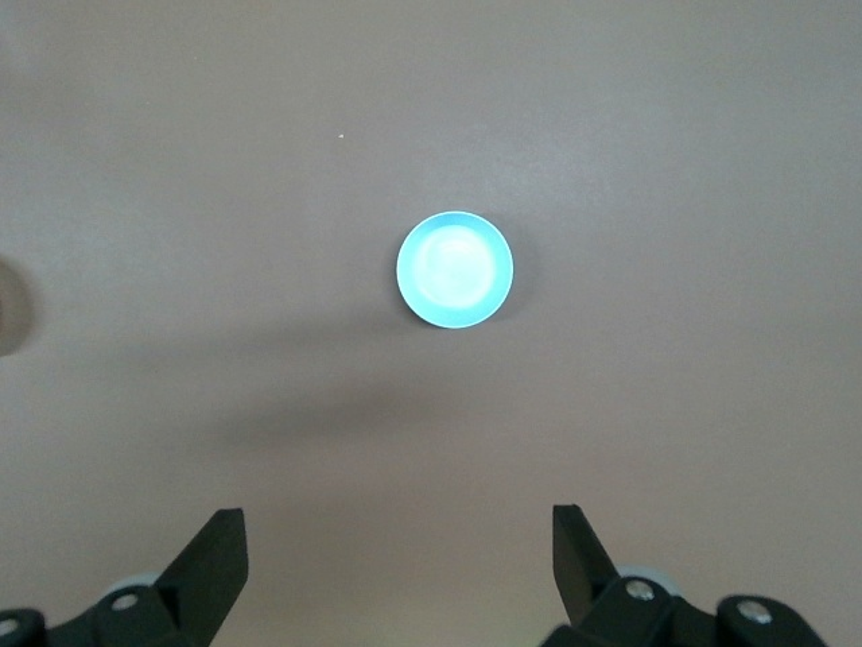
What would you say the width of the sky-blue bowl is? Answer: Roughly 124 millimetres
Estimate depth: the sky-blue bowl. Answer: Roughly 573 millimetres
